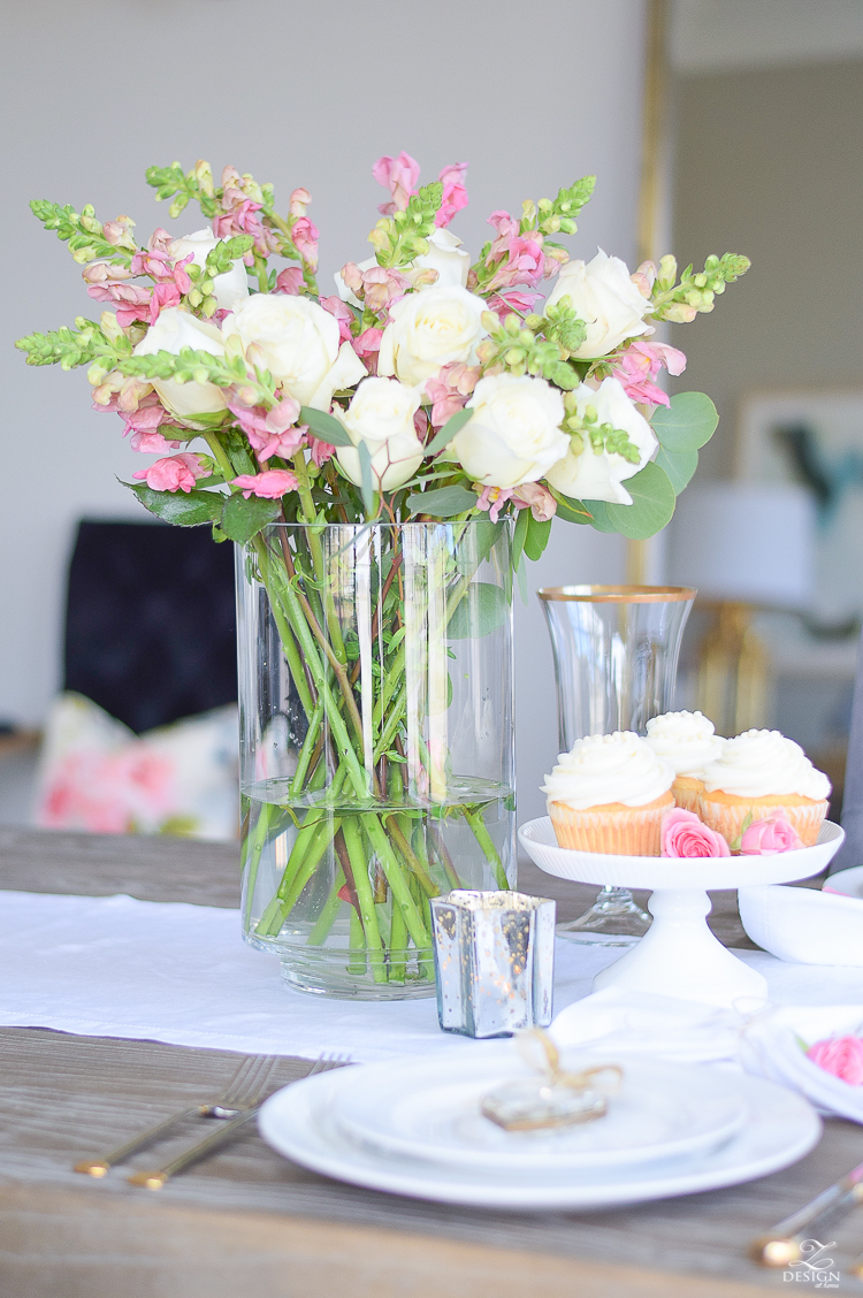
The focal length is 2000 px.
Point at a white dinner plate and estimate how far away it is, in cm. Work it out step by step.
Position in the image: (550, 1185)
Opposite edges: (262, 1135), (803, 1154)
Size in the image = √((803 − 262)² + (1154 − 1135)²) = 541 px
Actual size ≈ 25.3 cm
Distance from the camera = focal length × actual size ÷ size in the image = 2000 × 25.3 ÷ 541 = 93.5 cm
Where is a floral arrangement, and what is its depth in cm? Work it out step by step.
Position in the image: (381, 465)
Opposite edges: (381, 160), (381, 984)
Size in the image = 984 − 160 = 824 px
Actual size ≈ 50.5 cm
Distance from the camera = focal length × actual size ÷ size in the image = 2000 × 50.5 ÷ 824 = 122.6 cm
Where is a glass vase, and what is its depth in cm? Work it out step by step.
Position in the image: (374, 741)
Opposite edges: (354, 994), (386, 524)
Size in the image = √((386 − 354)² + (994 − 524)²) = 471 px
Actual size ≈ 29.2 cm
Distance from the camera = focal length × actual size ÷ size in the image = 2000 × 29.2 ÷ 471 = 124.0 cm
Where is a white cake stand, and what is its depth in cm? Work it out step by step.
Position in the image: (679, 910)
Opposite edges: (531, 859), (816, 873)
Size in the image = √((816 − 531)² + (873 − 859)²) = 285 px
Actual size ≈ 17.1 cm
Distance from the camera = focal length × actual size ÷ size in the image = 2000 × 17.1 ÷ 285 = 120.0 cm
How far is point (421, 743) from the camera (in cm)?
124.1
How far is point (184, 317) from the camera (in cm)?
116.6
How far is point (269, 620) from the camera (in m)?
1.253
